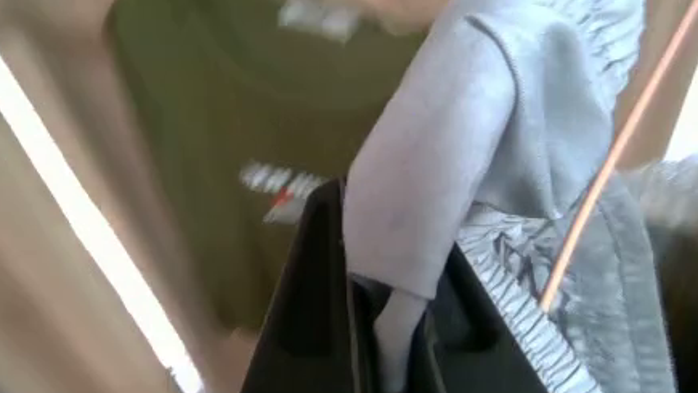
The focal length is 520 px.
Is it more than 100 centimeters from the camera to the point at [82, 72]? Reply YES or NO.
NO.
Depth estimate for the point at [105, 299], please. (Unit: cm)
70 centimeters.
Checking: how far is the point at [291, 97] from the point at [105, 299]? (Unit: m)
0.43 meters.
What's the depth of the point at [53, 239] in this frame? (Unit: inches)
25 inches.
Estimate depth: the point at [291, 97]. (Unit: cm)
48 centimeters.
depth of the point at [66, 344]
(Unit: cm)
75 centimeters.
